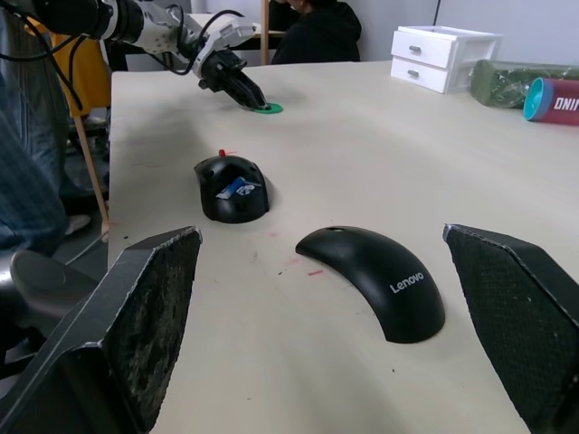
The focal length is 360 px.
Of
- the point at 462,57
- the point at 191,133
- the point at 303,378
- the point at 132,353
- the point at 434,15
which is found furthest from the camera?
the point at 434,15

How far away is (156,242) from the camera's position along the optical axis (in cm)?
7.8

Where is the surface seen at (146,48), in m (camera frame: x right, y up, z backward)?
(-0.202, 0.230, -0.487)

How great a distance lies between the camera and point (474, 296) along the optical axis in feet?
0.29

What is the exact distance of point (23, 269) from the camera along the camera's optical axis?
1.248ft

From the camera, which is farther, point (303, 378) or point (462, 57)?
point (462, 57)

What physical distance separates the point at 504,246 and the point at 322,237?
180mm

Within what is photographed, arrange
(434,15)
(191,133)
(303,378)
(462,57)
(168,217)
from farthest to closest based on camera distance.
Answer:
(434,15) > (462,57) > (191,133) > (168,217) > (303,378)

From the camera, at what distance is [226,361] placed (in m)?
0.19

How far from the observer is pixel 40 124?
3.138 ft

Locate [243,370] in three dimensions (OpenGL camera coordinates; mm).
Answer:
(-25, -84, -186)

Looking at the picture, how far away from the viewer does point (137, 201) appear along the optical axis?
333 mm

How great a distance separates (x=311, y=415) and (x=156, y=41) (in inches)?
19.80

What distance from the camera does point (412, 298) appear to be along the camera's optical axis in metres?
0.21

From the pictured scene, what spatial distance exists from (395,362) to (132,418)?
0.16 m

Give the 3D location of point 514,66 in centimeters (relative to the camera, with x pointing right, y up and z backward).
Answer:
(38.2, 25.1, -59.6)

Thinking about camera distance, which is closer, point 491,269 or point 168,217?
point 491,269

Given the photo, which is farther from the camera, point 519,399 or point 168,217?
point 168,217

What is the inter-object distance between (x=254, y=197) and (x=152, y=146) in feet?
0.68

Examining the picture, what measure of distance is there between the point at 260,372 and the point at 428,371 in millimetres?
89

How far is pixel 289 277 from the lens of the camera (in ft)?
0.81

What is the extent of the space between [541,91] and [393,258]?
1.558 ft

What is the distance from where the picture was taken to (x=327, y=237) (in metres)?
0.25
